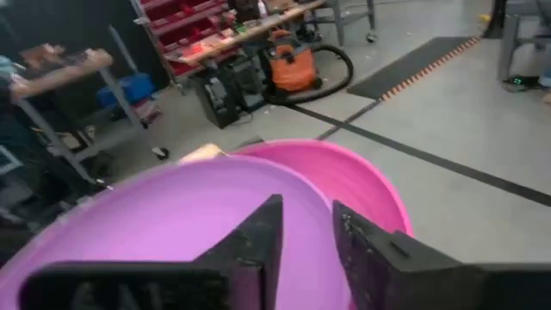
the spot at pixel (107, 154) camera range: 2.89 m.
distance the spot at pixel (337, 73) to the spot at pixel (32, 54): 2.87 m.
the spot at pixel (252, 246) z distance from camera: 0.06 m.
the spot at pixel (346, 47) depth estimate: 3.52 m.
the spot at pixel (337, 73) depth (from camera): 2.93 m.
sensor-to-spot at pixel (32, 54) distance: 2.48 m.
